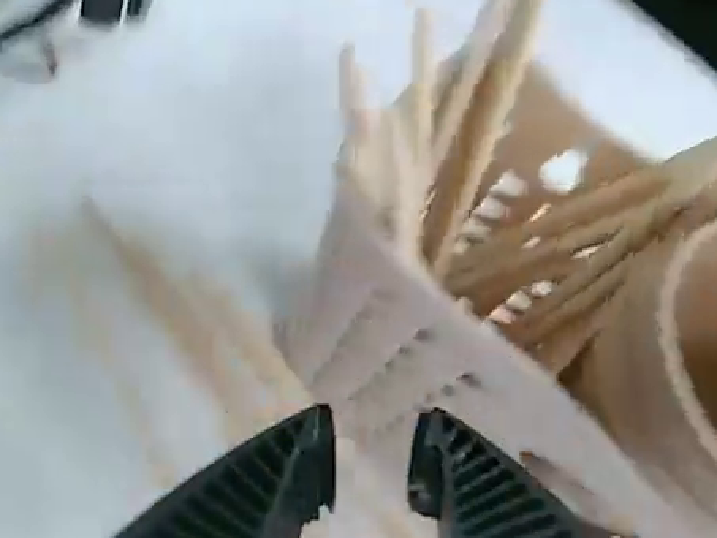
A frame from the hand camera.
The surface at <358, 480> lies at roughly 29.3cm from the camera.
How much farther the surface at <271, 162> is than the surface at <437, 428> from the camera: 22.4cm.
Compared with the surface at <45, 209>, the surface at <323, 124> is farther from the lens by 5.6cm.
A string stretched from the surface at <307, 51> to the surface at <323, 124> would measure 4.6cm.
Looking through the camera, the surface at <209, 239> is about 32.4cm away.
